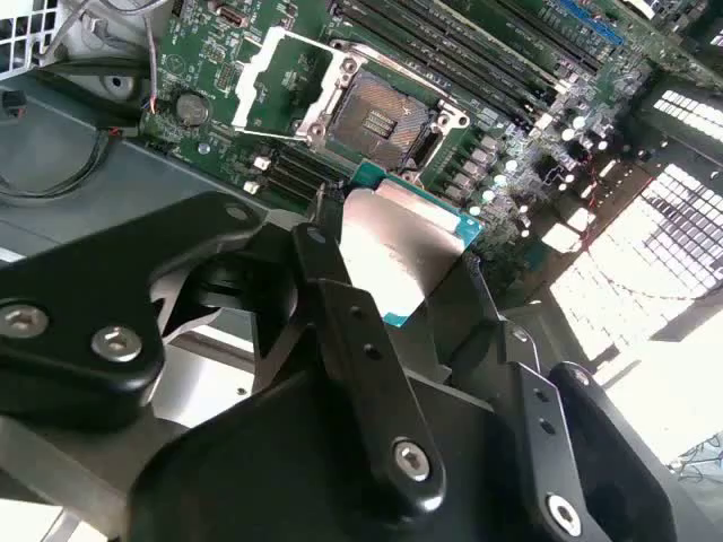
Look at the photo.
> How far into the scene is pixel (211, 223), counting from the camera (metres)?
0.096 metres or so.
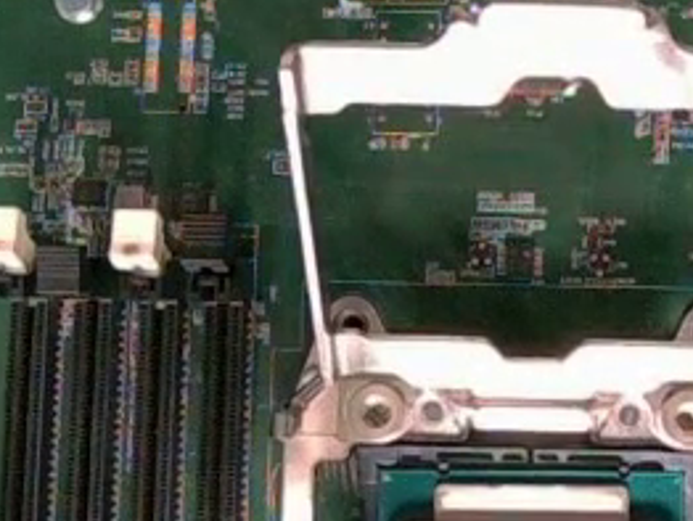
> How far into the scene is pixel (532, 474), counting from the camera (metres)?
0.154 metres or so.
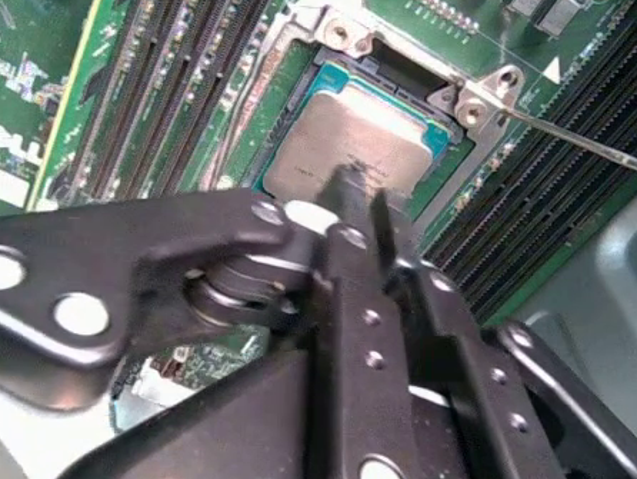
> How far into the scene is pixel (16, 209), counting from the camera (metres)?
0.197 metres or so.
